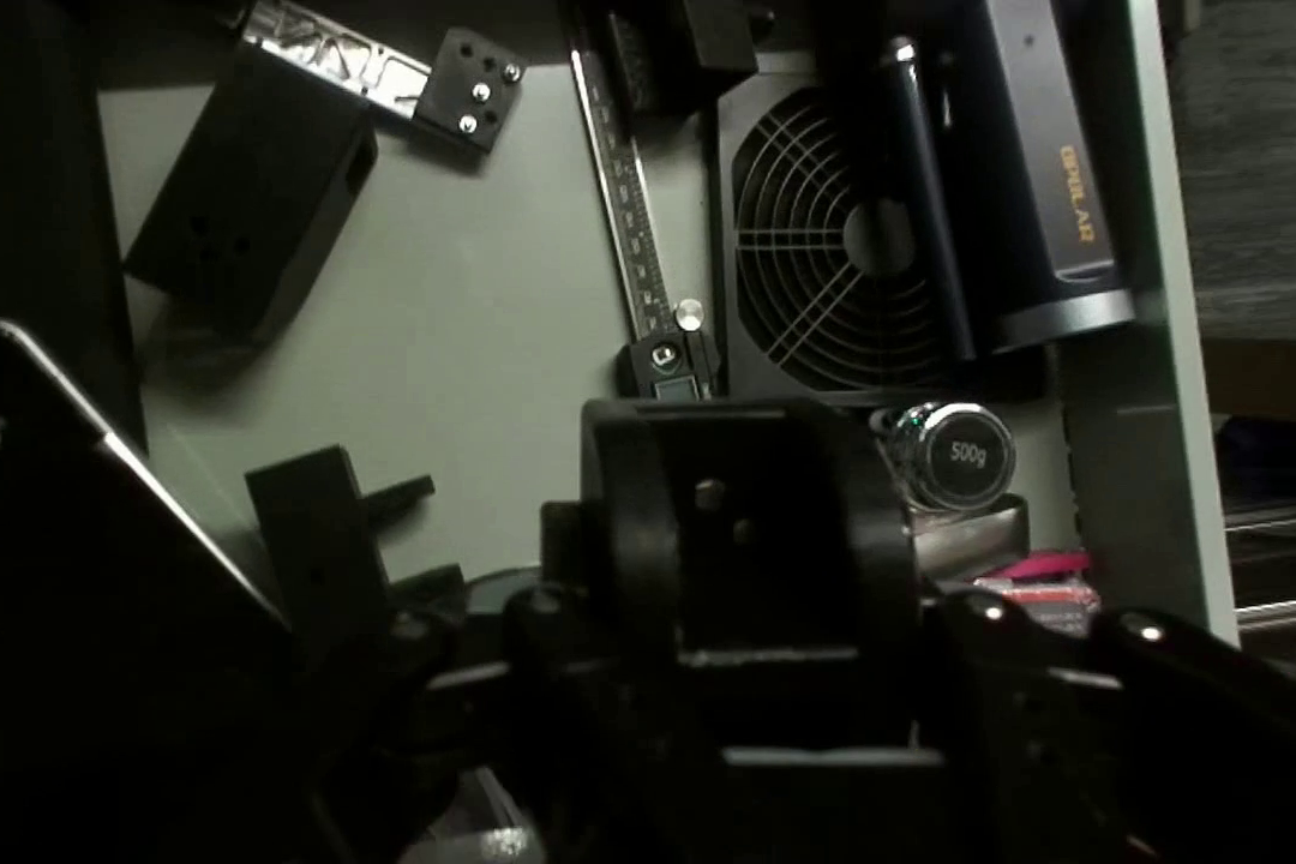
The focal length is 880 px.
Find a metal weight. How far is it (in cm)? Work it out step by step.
Location: (963, 460)
Endpoints: (937, 402), (959, 512)
Size in the image = √((959 − 937)² + (512 − 402)²) = 112 px
True size ≈ 3.5 cm
Depth = focal length × true size / size in the image = 880 × 3.5 / 112 = 27.5 cm
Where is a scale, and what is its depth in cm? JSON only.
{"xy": [13, 587], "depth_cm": 26.7}
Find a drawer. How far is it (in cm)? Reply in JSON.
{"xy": [465, 312], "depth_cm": 32.2}
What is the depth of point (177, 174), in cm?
27.1
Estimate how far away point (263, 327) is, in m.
0.278
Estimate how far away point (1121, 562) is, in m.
0.324
